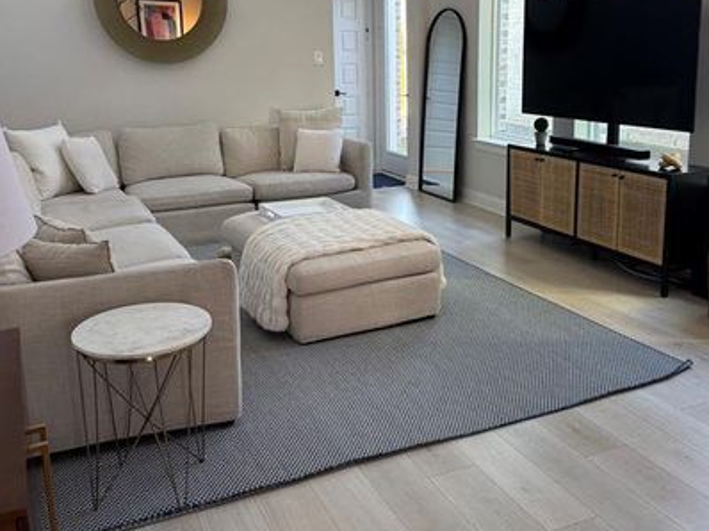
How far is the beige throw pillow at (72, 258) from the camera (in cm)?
244.3
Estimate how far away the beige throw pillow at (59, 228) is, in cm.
261.1
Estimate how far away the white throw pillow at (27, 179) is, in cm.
420.7
